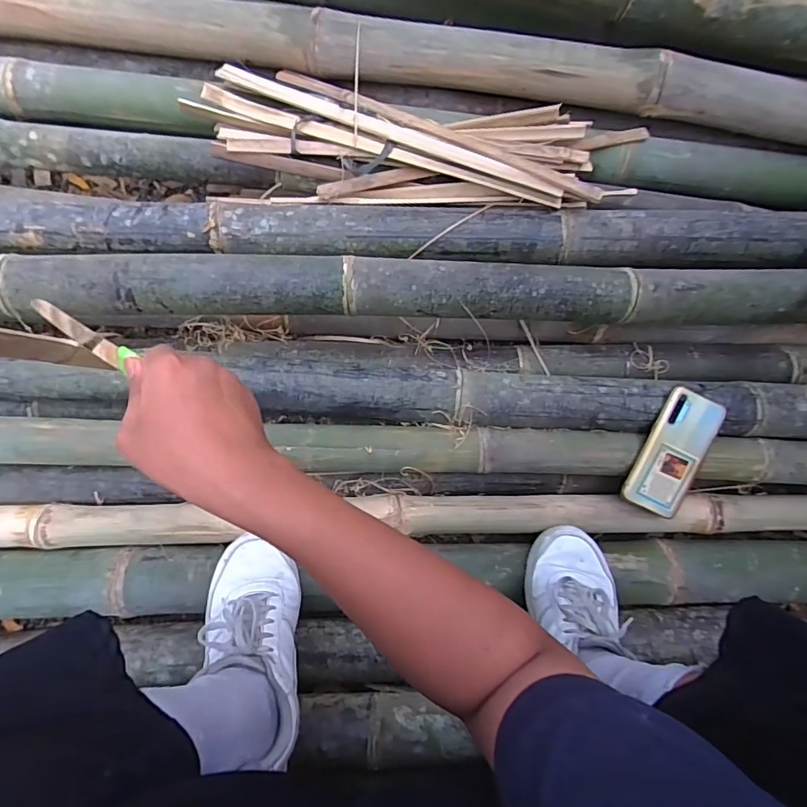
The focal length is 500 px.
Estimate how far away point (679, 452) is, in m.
0.619
